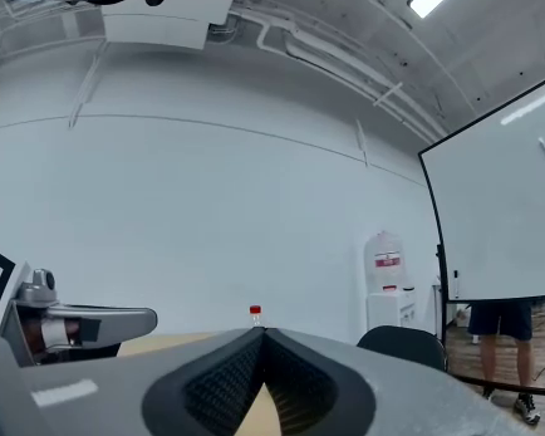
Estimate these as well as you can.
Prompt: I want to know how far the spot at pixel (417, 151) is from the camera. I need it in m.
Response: 2.538 metres

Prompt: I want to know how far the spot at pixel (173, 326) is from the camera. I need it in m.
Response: 0.814 metres

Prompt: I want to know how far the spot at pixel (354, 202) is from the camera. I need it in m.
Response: 1.560 metres

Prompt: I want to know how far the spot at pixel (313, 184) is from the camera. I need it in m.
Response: 1.430 metres

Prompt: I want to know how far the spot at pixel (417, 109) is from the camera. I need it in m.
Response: 1.696 metres

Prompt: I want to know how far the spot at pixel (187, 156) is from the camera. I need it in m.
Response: 1.109 metres

